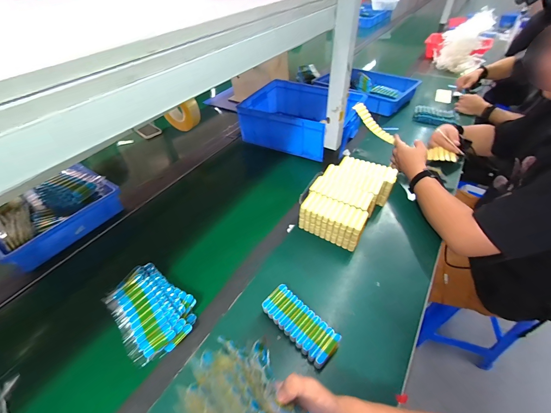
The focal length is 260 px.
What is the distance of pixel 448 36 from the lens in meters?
1.546

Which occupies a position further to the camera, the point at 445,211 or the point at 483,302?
the point at 483,302

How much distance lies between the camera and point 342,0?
0.543 meters

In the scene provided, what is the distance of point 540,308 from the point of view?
729 millimetres

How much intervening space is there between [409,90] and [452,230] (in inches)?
32.28

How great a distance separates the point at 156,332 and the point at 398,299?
0.504m

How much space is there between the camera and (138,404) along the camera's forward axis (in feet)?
1.447

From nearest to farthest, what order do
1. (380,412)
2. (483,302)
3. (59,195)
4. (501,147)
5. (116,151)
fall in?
(380,412), (59,195), (483,302), (501,147), (116,151)

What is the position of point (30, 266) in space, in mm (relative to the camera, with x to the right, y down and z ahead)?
(-589, 145, 612)

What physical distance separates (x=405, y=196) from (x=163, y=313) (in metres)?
0.743

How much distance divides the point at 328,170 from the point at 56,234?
71.9 cm

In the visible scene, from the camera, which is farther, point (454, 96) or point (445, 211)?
point (454, 96)

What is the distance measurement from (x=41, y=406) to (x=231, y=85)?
1.329 metres

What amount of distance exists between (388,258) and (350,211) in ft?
0.491

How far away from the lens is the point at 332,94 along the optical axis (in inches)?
26.88

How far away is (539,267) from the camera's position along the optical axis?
0.660 m

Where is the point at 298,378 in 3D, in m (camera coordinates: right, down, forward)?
(0.029, 0.216, 0.321)

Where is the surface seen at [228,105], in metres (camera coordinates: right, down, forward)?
(-0.250, -0.532, 1.345)

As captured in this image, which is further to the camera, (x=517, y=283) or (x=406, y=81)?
(x=406, y=81)

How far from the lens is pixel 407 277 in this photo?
1.942ft

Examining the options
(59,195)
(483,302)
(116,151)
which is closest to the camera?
(59,195)

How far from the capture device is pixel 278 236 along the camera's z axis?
69.6 cm

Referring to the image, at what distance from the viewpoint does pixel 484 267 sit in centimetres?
71.4
